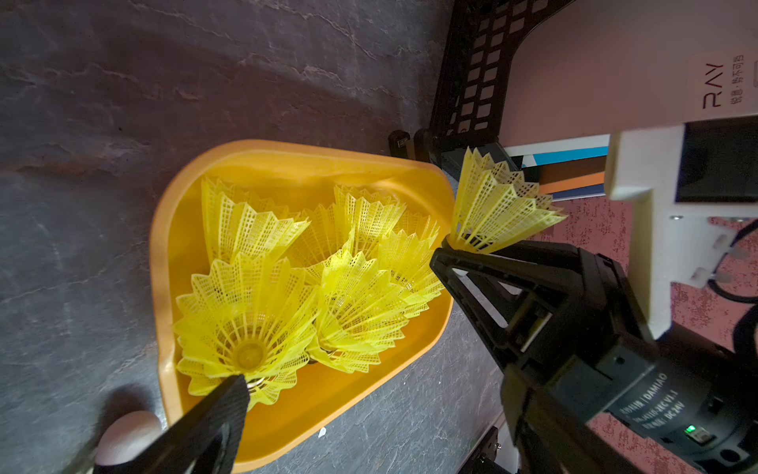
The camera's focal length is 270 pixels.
(1) Which sideways direction, as seen in the image, moves the gripper away from the neon yellow held shuttlecock?
Solution: left
(2) Would the storage box at 164,254 be described as being to the right of the gripper?
Solution: no
(3) Down or up in the image: which way moves the gripper away from the storage box at 164,254?
Solution: down
